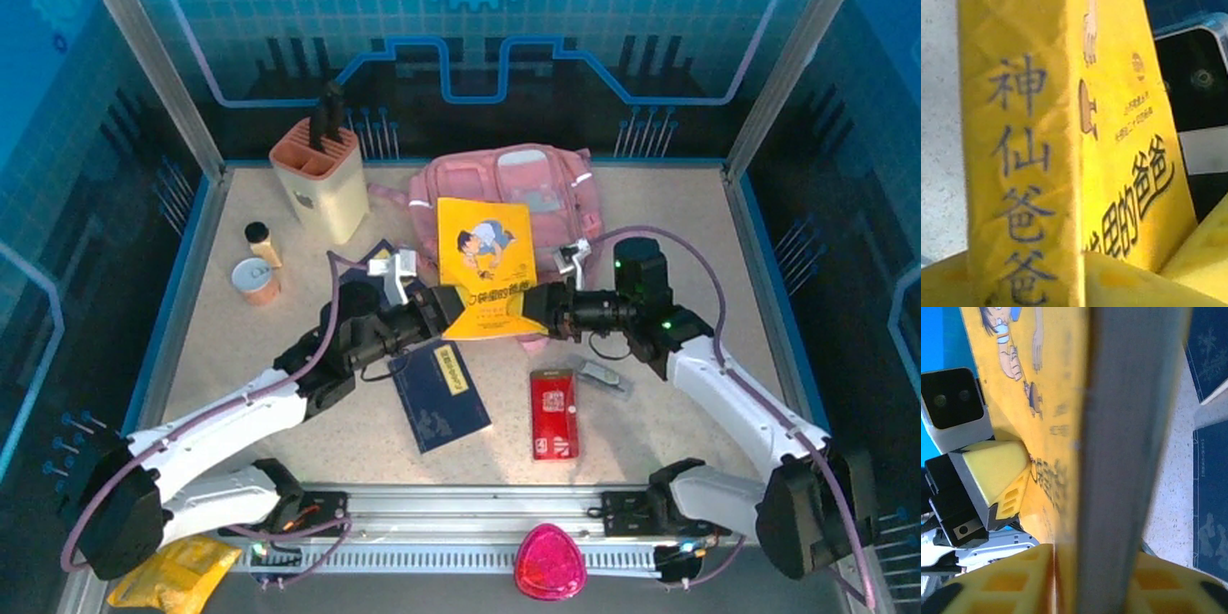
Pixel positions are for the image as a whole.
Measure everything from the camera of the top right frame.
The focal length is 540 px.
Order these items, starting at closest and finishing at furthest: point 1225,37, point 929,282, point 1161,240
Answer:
point 929,282 → point 1161,240 → point 1225,37

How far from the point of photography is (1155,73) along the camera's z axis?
0.569ft

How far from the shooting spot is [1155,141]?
0.160 meters

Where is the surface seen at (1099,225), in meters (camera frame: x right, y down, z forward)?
(0.005, 0.015, 0.115)

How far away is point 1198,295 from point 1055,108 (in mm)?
38

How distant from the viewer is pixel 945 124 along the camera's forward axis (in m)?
0.510

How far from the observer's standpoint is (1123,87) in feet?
0.470

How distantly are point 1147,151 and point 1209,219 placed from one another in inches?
1.47

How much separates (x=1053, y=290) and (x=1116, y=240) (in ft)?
0.224

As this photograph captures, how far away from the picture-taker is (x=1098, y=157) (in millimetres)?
120

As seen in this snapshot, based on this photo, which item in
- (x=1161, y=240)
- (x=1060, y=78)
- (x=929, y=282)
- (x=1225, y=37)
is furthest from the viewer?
(x=1225, y=37)

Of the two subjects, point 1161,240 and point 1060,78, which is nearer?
point 1060,78

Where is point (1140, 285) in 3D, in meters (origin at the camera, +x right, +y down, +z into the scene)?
(0.009, 0.019, 0.080)

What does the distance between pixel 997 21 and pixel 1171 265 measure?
11.1 centimetres

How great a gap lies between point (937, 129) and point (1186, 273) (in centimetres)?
39.1

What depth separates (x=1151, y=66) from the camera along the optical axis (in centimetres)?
17.1

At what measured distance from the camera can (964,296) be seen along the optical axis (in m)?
0.074

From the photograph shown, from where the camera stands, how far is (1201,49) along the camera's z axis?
0.206 meters

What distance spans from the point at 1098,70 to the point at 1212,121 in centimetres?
10.2

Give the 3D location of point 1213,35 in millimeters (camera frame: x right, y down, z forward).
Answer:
(52, -45, 201)

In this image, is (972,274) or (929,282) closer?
(972,274)

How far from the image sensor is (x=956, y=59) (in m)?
0.559

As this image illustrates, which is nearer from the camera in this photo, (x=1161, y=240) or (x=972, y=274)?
(x=972, y=274)
